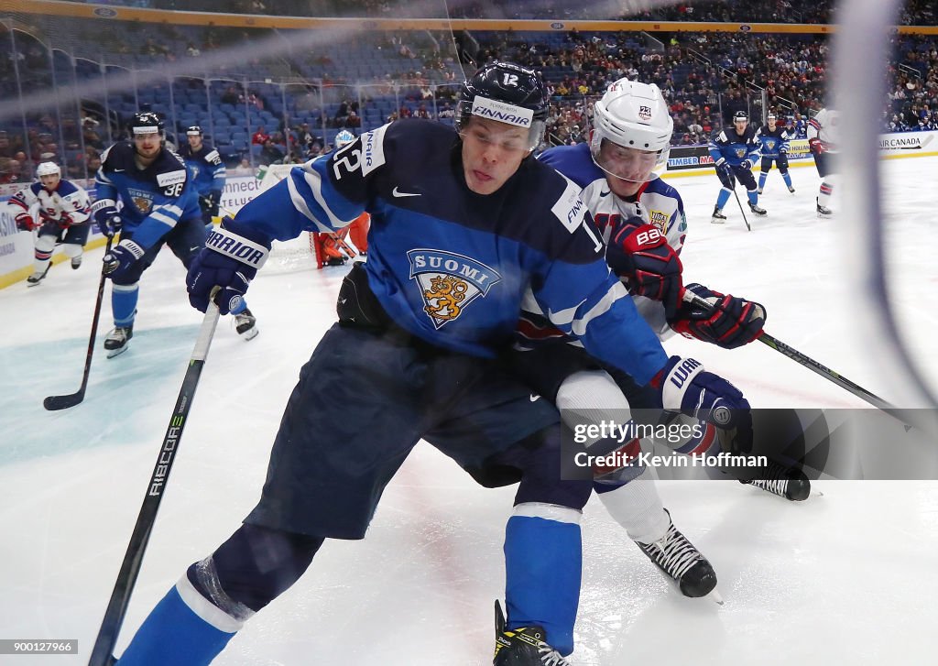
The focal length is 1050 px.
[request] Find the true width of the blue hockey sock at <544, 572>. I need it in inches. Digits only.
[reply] 6.4
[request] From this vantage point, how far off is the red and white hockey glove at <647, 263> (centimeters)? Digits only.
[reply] 292.8
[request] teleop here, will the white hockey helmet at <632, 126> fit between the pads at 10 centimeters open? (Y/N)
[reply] N
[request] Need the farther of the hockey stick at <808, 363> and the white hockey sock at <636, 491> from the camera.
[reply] hockey stick
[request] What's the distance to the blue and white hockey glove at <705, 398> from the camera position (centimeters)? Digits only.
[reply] 250.3
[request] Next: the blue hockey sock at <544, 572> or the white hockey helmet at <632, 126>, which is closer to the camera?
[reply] blue hockey sock
